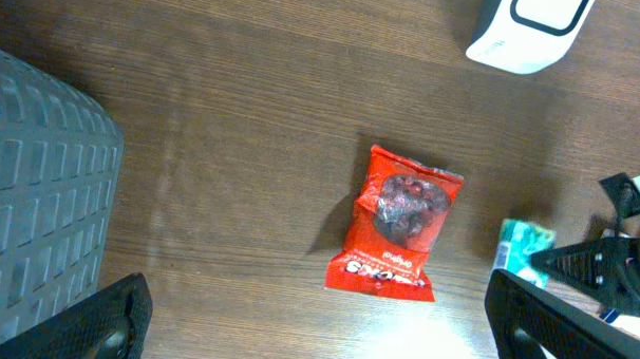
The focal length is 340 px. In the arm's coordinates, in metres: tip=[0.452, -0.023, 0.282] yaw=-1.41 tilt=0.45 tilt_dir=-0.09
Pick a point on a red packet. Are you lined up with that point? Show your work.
Red packet: pixel (410, 191)
Spot straight below the gripper: (289, 195)
Error right in the image ≈ 0.129 m
Error up in the image ≈ 0.006 m
Image right, in the arm's axes = (cos(yaw), sin(yaw)) = (cos(-1.41), sin(-1.41)) = (0.160, -0.987)
Image up, in the arm's axes = (-sin(yaw), cos(yaw)) = (0.987, 0.160)
Move = error right × image right + error up × image up = 0.129 × (0.160, -0.987) + 0.006 × (0.987, 0.160) = (0.027, -0.126) m
Target = tip + move = (0.452, -0.023) + (0.027, -0.126) = (0.479, -0.149) m
Length of the move = √(0.027² + (-0.126)²) = 0.129 m
Lined up (within 0.02 m)? 0.129 ≥ 0.02, so no
